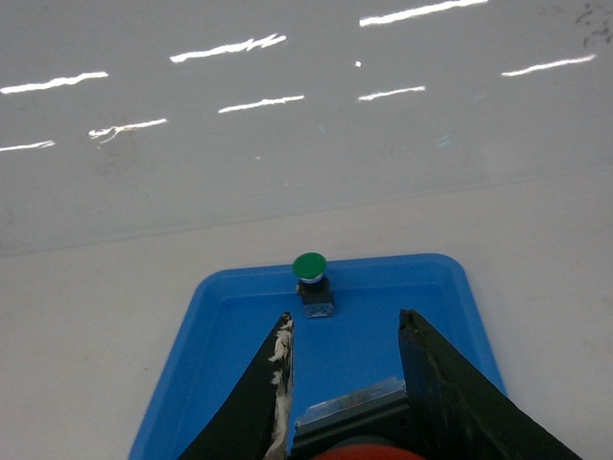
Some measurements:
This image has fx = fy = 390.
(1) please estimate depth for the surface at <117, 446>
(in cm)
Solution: approx. 37.3 centimeters
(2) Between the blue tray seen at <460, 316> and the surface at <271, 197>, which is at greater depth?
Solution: the surface at <271, 197>
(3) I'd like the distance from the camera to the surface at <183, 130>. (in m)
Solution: approx. 0.609 meters
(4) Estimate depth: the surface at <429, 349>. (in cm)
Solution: approx. 8.1 centimeters
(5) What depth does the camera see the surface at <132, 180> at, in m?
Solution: approx. 0.648 meters
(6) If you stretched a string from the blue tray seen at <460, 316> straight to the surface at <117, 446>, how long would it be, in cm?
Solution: approx. 36.7 centimeters
